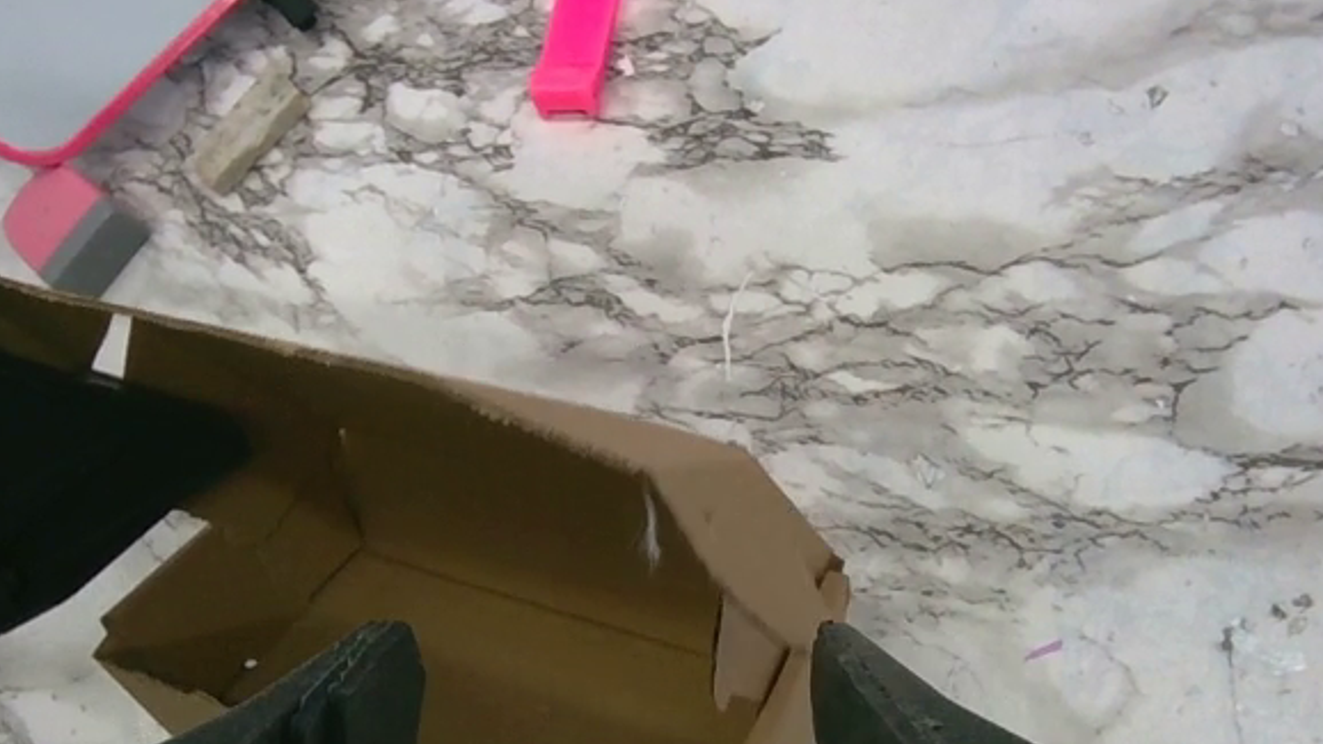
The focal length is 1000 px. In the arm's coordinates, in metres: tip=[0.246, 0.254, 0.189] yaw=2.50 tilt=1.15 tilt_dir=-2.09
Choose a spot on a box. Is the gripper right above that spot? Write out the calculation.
Box: at (609, 580)
Going straight down, the gripper lands at: (777, 716)
Gap right in the picture ≈ -0.042 m
Gap up in the picture ≈ 0.037 m
Picture right, in the arm's axes = (cos(yaw), sin(yaw)) = (cos(2.50), sin(2.50)) = (-0.801, 0.598)
Picture up, in the arm's axes = (-sin(yaw), cos(yaw)) = (-0.598, -0.801)
Move = gap right × picture right + gap up × picture up = -0.042 × (-0.801, 0.598) + 0.037 × (-0.598, -0.801) = (0.012, -0.055) m
Target = tip + move = (0.246, 0.254) + (0.012, -0.055) = (0.258, 0.199) m
Distance to move = √(0.012² + (-0.055)²) = 0.056 m
Lined up (within 0.02 m)? 0.056 ≥ 0.02, so no
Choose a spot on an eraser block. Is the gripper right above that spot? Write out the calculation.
Eraser block: at (78, 239)
Going straight down, the gripper lands at: (777, 716)
Gap right in the picture ≈ -0.269 m
Gap up in the picture ≈ 0.191 m
Picture right, in the arm's axes = (cos(yaw), sin(yaw)) = (cos(2.50), sin(2.50)) = (-0.801, 0.598)
Picture up, in the arm's axes = (-sin(yaw), cos(yaw)) = (-0.598, -0.801)
Move = gap right × picture right + gap up × picture up = -0.269 × (-0.801, 0.598) + 0.191 × (-0.598, -0.801) = (0.101, -0.314) m
Target = tip + move = (0.246, 0.254) + (0.101, -0.314) = (0.347, -0.060) m
Distance to move = √(0.101² + (-0.314)²) = 0.330 m
Lined up (within 0.02 m)? 0.330 ≥ 0.02, so no
